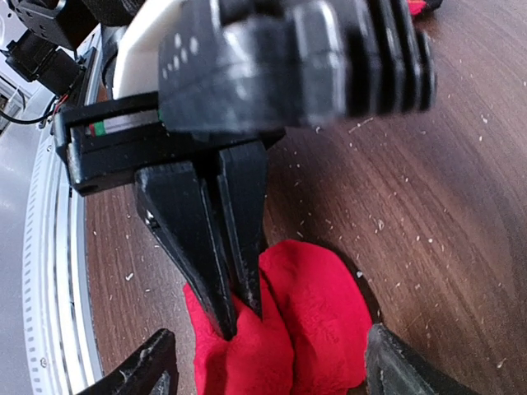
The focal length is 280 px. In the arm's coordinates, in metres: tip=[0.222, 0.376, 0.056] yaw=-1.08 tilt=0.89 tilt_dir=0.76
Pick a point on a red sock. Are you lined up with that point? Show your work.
Red sock: pixel (319, 299)
Going straight down, the gripper lands at: (286, 341)
Offset right in the picture ≈ 0.013 m
Offset up in the picture ≈ 0.019 m
Picture right, in the arm's axes = (cos(yaw), sin(yaw)) = (cos(-1.08), sin(-1.08)) = (0.471, -0.882)
Picture up, in the arm's axes = (-sin(yaw), cos(yaw)) = (0.882, 0.471)
Move = offset right · picture right + offset up · picture up = 0.013 · (0.471, -0.882) + 0.019 · (0.882, 0.471) = (0.023, -0.003) m
New position = tip + move = (0.222, 0.376) + (0.023, -0.003) = (0.245, 0.373) m
Length of the move = √(0.023² + (-0.003)²) = 0.023 m
Lined up (within 0.02 m)? 0.023 ≥ 0.02, so no
